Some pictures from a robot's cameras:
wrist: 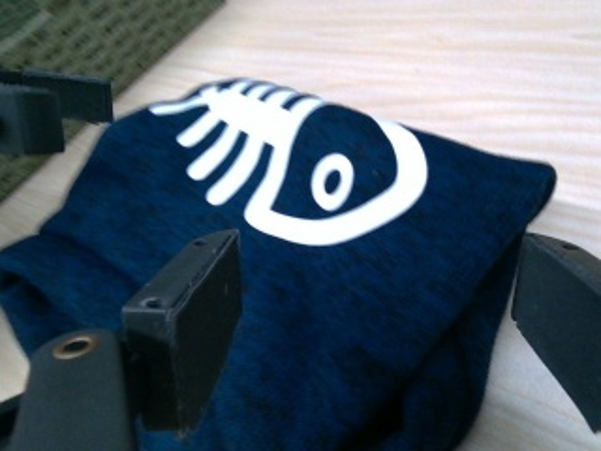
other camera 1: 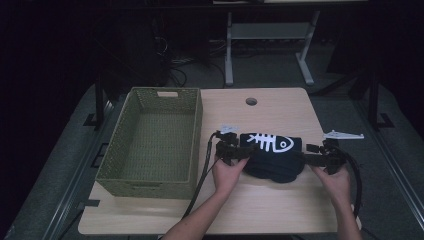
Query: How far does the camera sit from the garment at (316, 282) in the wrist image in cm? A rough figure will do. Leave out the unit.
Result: 14
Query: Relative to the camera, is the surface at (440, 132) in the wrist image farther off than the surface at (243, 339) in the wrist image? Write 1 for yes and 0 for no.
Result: 1
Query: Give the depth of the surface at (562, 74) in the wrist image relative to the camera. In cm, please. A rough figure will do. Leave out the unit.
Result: 20
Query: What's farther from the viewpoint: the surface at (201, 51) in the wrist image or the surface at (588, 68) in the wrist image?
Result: surface at (201, 51) in the wrist image
